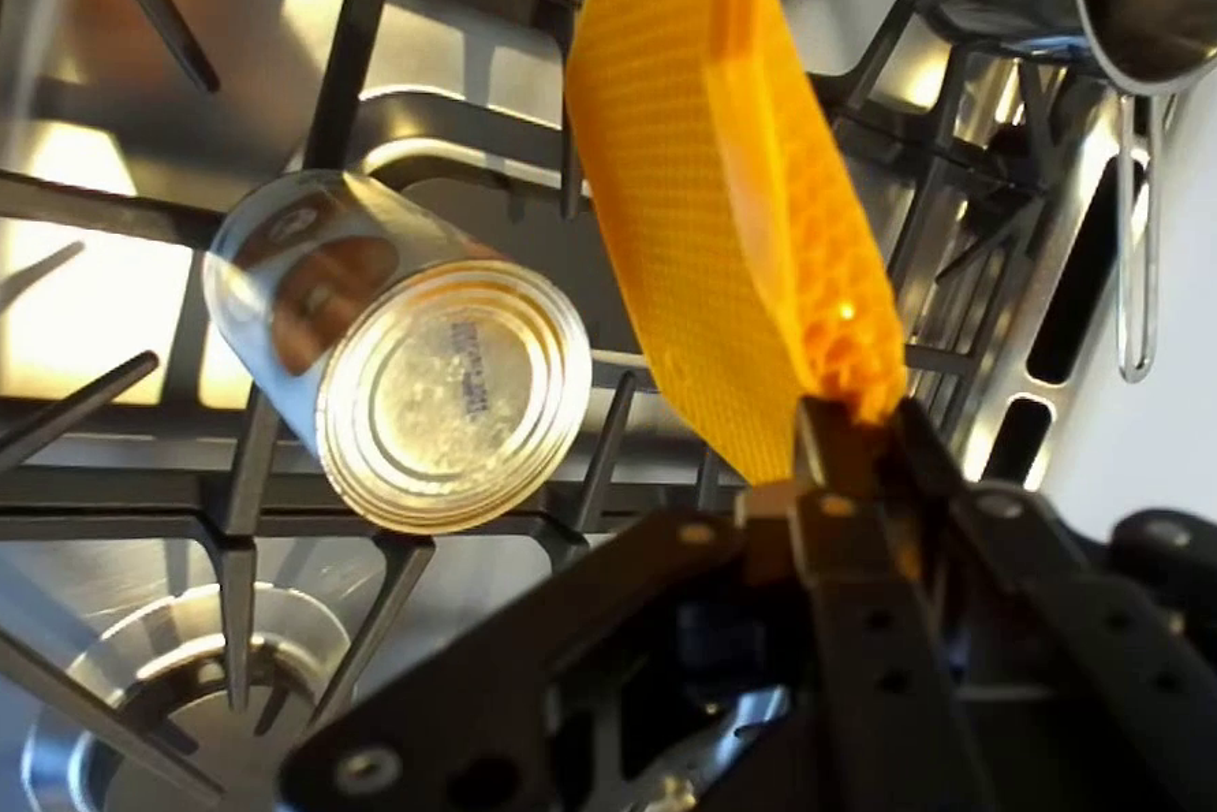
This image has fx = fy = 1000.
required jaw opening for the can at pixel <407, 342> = 69mm
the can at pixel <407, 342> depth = 239mm
